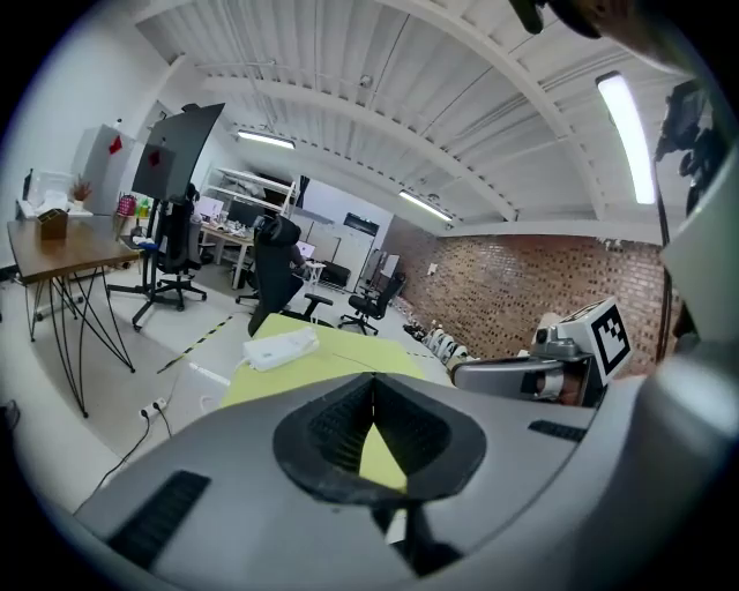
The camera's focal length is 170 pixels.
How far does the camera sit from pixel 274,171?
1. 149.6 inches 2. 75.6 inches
1. 149.6 inches
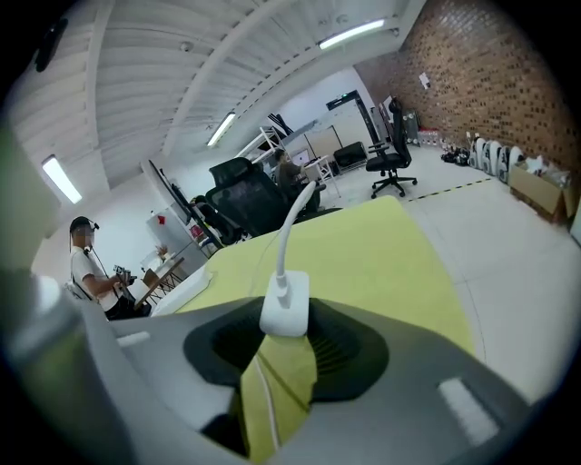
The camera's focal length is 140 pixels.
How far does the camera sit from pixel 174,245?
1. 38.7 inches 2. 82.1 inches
2. 82.1 inches
